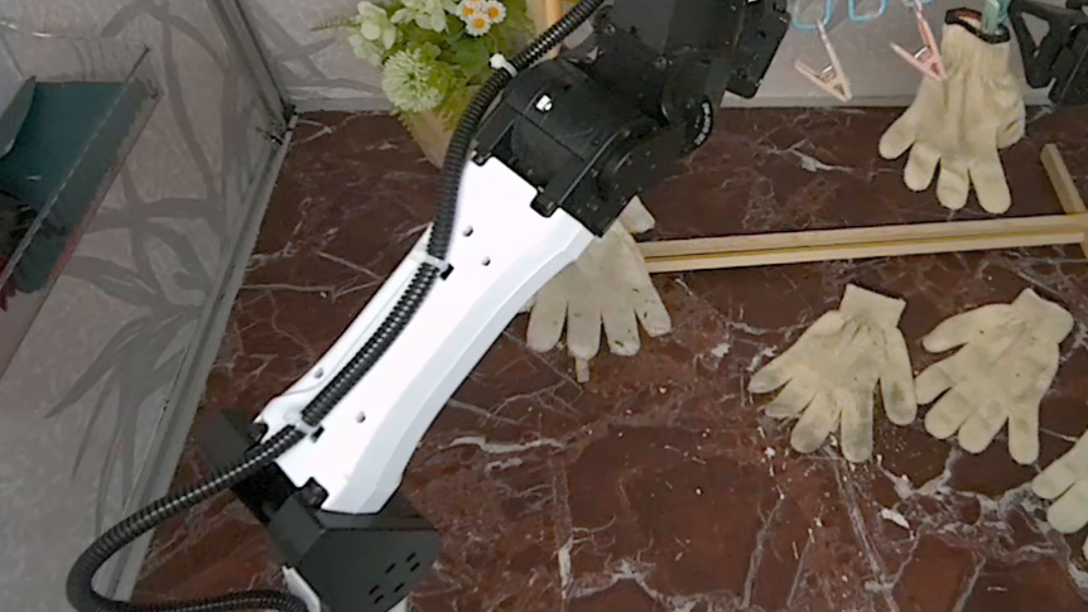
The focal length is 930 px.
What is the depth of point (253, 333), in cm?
102.2
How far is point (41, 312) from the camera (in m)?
0.654
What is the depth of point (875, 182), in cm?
114.8
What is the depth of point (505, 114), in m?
0.470
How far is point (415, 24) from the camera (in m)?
0.894
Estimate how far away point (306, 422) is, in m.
0.432
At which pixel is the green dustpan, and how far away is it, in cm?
(53, 153), 78.2 cm
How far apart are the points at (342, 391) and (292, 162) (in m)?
0.822
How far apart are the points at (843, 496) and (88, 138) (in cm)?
71.9
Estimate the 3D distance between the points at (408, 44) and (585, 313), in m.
0.323
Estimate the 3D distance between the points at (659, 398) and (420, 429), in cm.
51.9
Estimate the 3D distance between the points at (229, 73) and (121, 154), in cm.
42.5
